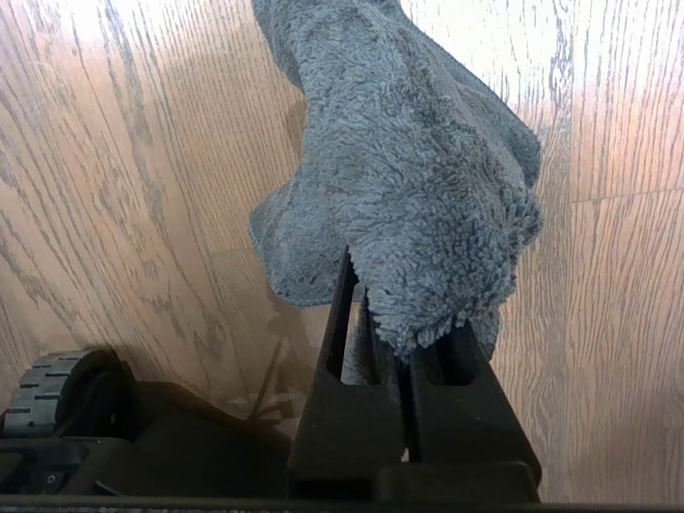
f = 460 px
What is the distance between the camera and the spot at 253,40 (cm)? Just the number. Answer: 40.8
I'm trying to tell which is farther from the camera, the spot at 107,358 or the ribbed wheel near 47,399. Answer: spot at 107,358
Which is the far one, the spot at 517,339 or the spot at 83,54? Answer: spot at 517,339
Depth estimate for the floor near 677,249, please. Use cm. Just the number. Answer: 45.8
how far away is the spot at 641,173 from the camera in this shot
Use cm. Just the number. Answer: 42.8
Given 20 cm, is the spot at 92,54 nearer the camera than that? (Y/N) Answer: N.
